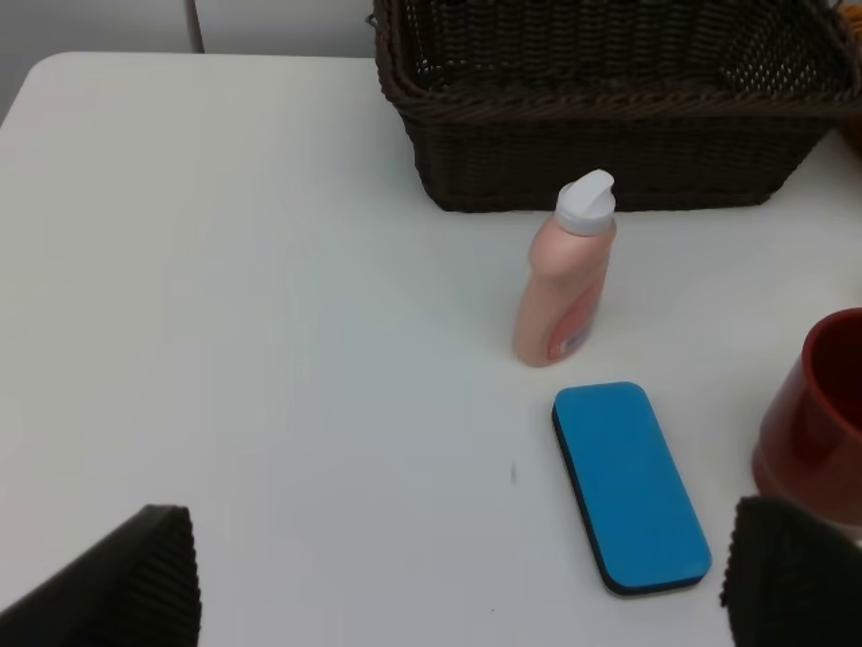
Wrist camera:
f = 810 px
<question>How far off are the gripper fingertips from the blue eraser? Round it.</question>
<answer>31 centimeters.</answer>
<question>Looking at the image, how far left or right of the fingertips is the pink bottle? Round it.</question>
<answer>Right by 6 centimeters.</answer>
